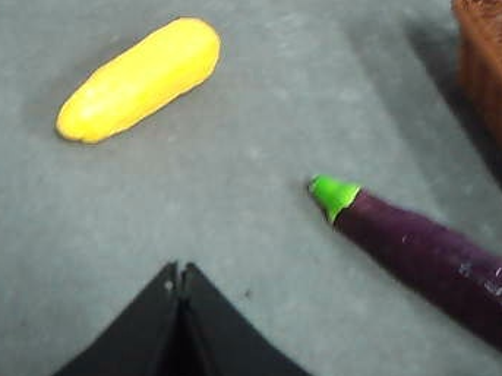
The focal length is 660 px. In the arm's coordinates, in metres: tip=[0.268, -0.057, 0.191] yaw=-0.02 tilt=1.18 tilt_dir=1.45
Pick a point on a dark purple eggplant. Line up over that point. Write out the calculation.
Dark purple eggplant: at (495, 296)
Going straight down, the gripper lands: below the image
Offset right in the image: about 0.208 m
Offset up in the image: about 0.126 m
Image right, in the arm's axes = (cos(yaw), sin(yaw)) = (cos(-0.02), sin(-0.02)) = (1.000, -0.020)
Image up, in the arm's axes = (-sin(yaw), cos(yaw)) = (0.020, 1.000)
Move = offset right * image right + offset up * image up = 0.208 * (1.000, -0.020) + 0.126 * (0.020, 1.000) = (0.211, 0.122) m
New position = tip + move = (0.268, -0.057) + (0.211, 0.122) = (0.479, 0.065) m
Length of the move = sqrt(0.211^2 + 0.122^2) = 0.244 m
Lined up before moving (within 0.02 m)? 0.244 >= 0.02, so no
